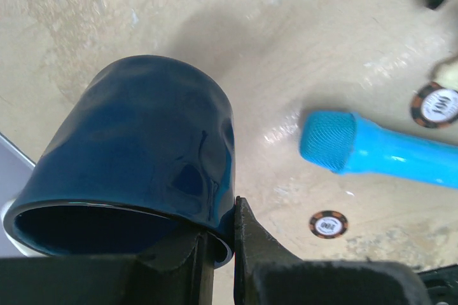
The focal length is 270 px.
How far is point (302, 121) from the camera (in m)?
0.237
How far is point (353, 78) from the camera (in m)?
0.211
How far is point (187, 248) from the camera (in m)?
0.077
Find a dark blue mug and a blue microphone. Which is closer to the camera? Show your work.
Dark blue mug: at (131, 178), depth: about 8.2 cm
Blue microphone: at (347, 144), depth: about 19.1 cm
Depths: 8.2 < 19.1
Answer: dark blue mug
